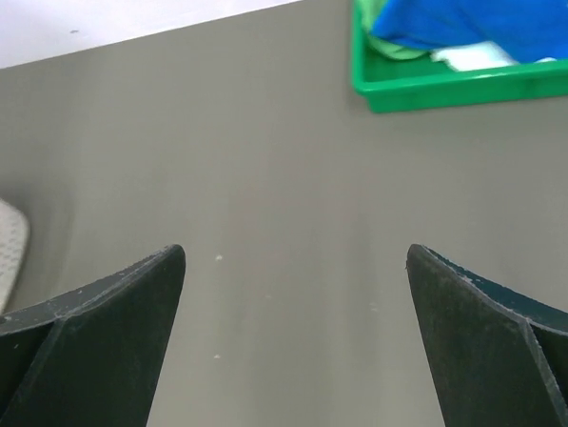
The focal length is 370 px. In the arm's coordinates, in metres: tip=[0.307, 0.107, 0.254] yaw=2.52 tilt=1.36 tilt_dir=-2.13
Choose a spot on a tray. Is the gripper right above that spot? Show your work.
Tray: pixel (458, 79)
Where the gripper would land: (363, 334)
Gap right in the picture ≈ 0.119 m
Gap up in the picture ≈ 0.230 m
Picture right, in the arm's axes = (cos(yaw), sin(yaw)) = (cos(2.52), sin(2.52)) = (-0.813, 0.582)
Picture up, in the arm's axes = (-sin(yaw), cos(yaw)) = (-0.582, -0.813)
Move = gap right × picture right + gap up × picture up = 0.119 × (-0.813, 0.582) + 0.230 × (-0.582, -0.813) = (-0.231, -0.118) m
Goal = tip + move = (0.307, 0.107) + (-0.231, -0.118) = (0.076, -0.011) m
Length of the move = √((-0.231)² + (-0.118)²) = 0.259 m
Lined up (within 0.02 m)? 0.259 ≥ 0.02, so no
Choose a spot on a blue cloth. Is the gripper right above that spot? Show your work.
Blue cloth: pixel (496, 12)
Where the gripper would land: (363, 334)
Gap right in the picture ≈ 0.172 m
Gap up in the picture ≈ 0.306 m
Picture right, in the arm's axes = (cos(yaw), sin(yaw)) = (cos(2.52), sin(2.52)) = (-0.813, 0.582)
Picture up, in the arm's axes = (-sin(yaw), cos(yaw)) = (-0.582, -0.813)
Move = gap right × picture right + gap up × picture up = 0.172 × (-0.813, 0.582) + 0.306 × (-0.582, -0.813) = (-0.318, -0.149) m
Goal = tip + move = (0.307, 0.107) + (-0.318, -0.149) = (-0.011, -0.042) m
Length of the move = √((-0.318)² + (-0.149)²) = 0.351 m
Lined up (within 0.02 m)? 0.351 ≥ 0.02, so no
